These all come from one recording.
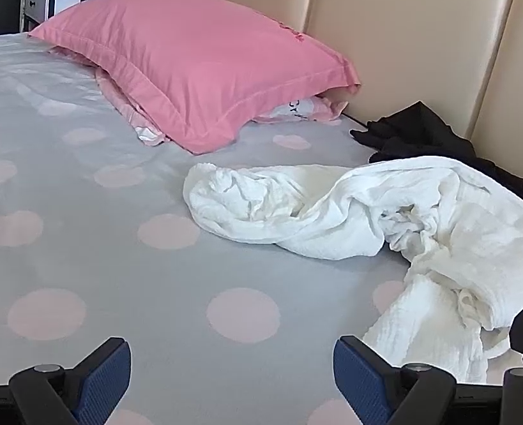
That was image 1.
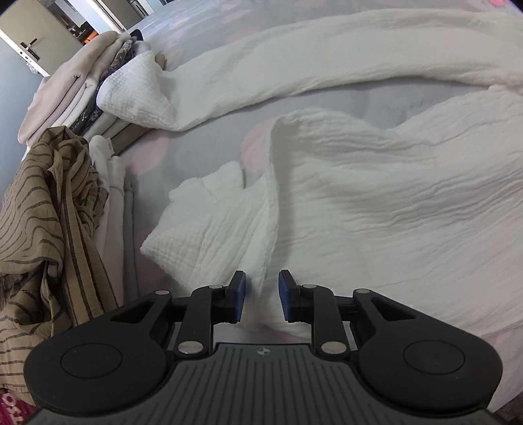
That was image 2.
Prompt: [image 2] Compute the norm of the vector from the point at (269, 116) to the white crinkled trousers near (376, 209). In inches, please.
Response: 6.0 inches

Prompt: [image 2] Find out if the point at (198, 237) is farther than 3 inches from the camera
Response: yes

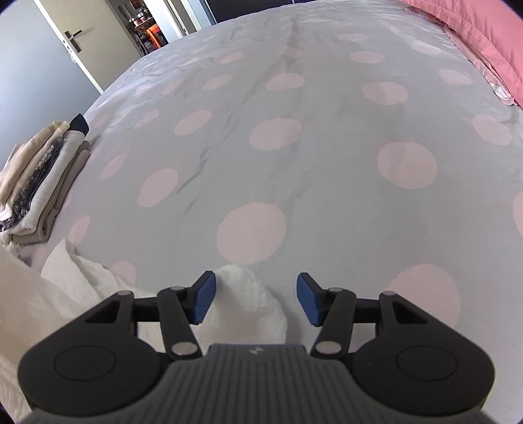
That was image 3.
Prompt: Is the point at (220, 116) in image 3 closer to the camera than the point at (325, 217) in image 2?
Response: no

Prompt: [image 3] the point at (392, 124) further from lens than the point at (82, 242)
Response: no

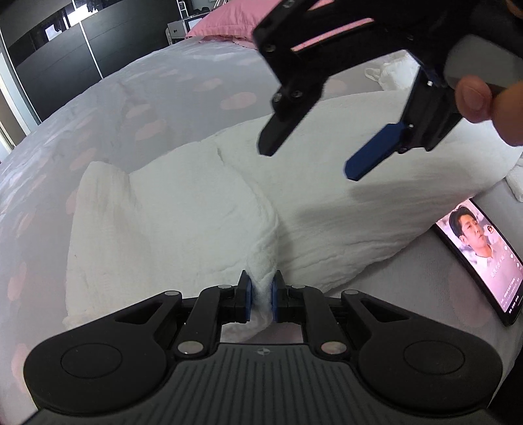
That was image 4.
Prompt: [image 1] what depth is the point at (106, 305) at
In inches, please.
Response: 16.0 inches

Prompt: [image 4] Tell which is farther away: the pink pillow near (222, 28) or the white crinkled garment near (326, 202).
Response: the pink pillow

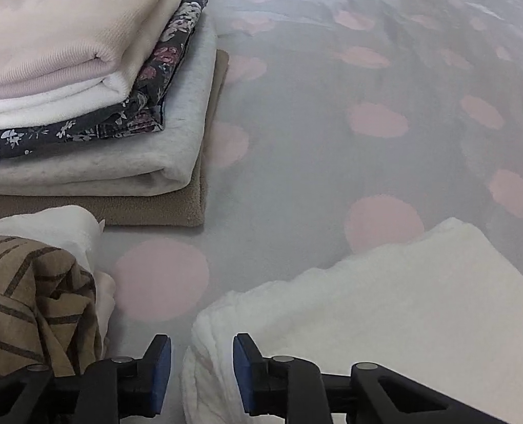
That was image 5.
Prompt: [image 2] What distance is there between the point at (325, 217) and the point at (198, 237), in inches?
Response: 3.8 inches

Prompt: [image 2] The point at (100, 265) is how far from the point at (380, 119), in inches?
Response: 10.6 inches

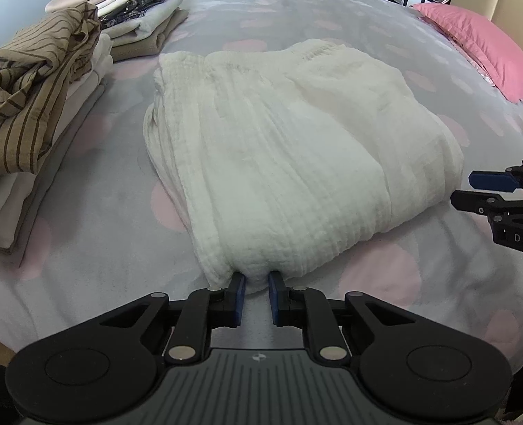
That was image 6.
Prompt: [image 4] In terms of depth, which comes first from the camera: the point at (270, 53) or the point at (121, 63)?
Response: the point at (270, 53)

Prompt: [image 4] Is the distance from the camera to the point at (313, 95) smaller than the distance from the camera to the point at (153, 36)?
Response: yes

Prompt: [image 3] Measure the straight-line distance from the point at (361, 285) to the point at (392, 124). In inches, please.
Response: 8.5 inches

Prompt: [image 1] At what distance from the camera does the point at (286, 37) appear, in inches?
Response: 36.3 inches

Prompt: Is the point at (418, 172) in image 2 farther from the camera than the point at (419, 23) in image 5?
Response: no

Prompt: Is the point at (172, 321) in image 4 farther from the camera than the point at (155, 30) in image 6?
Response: no

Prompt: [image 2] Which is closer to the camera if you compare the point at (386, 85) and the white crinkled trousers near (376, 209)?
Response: the white crinkled trousers near (376, 209)

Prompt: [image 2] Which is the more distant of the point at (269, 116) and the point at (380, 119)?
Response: the point at (269, 116)

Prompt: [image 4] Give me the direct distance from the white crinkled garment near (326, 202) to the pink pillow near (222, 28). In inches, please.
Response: 39.4 inches

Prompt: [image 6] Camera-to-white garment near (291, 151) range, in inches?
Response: 6.7 inches

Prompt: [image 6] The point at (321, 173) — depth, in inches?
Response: 6.3 inches

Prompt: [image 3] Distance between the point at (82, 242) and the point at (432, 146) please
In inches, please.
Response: 21.1 inches

